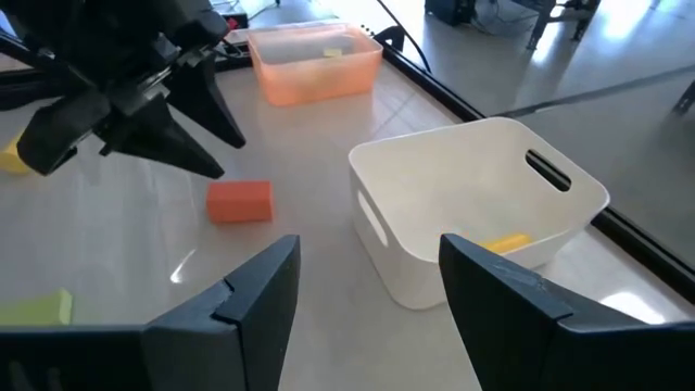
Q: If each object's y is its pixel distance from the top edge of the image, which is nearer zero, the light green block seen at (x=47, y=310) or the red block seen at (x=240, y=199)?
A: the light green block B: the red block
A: B
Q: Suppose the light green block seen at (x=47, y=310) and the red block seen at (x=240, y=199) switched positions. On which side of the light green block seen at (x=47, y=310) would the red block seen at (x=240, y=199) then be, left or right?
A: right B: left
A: B
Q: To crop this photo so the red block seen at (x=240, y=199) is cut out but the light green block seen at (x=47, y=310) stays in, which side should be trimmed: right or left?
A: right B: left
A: A
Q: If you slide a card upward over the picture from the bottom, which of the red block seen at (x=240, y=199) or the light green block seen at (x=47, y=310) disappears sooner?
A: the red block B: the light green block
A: B
